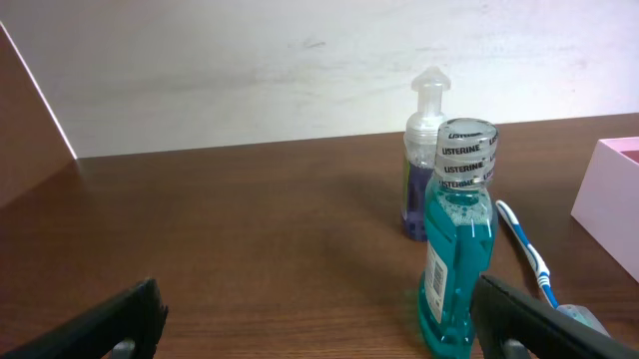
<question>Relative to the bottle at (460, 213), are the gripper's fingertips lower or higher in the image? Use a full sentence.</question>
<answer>In the image, the gripper's fingertips appear lower than the bottle at (460, 213).</answer>
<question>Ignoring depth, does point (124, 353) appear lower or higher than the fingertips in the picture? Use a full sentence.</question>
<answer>Point (124, 353) is lower in the picture.</answer>
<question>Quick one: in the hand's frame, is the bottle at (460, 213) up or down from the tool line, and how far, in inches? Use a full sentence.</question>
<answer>For the arm to point straight at the bottle at (460, 213), its up/down shift in the tool frame is 1.0 inches down.</answer>
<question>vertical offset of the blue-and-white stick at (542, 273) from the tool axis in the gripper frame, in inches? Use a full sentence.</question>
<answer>The TCP, moving up or down in gripper coordinates to center on the blue-and-white stick at (542, 273), needs to go 5.1 inches down.</answer>
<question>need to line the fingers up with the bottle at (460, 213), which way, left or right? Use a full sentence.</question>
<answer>To bring the tool in line with the bottle at (460, 213), nudge it right.</answer>
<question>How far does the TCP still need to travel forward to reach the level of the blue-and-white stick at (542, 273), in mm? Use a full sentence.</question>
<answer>Along the gripper's pointing direction, the blue-and-white stick at (542, 273) lies ahead of the fingertips by 151 millimetres.</answer>
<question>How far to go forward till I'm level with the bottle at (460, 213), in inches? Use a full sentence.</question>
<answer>The bottle at (460, 213) lies ahead of the gripper tips, along the gripper axis, by 3.4 inches.</answer>
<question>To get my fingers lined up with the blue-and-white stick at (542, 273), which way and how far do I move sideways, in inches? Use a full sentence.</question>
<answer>In the left-right direction, the blue-and-white stick at (542, 273) is displaced from the claw by 7.9 inches right.</answer>
